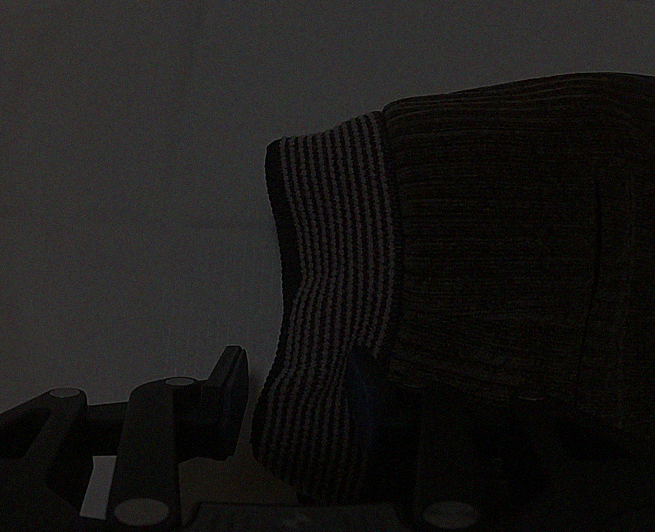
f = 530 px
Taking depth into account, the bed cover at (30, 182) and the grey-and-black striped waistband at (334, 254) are 17 centimetres apart.
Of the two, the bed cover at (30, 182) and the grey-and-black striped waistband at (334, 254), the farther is the bed cover.
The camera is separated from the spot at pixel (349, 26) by 25 centimetres.
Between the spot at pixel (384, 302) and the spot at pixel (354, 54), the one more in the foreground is the spot at pixel (384, 302).
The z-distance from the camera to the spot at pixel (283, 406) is 16 centimetres.
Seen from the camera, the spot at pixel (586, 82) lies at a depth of 19 centimetres.
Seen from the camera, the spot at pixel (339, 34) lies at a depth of 25 centimetres.
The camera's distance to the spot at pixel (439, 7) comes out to 25 centimetres.
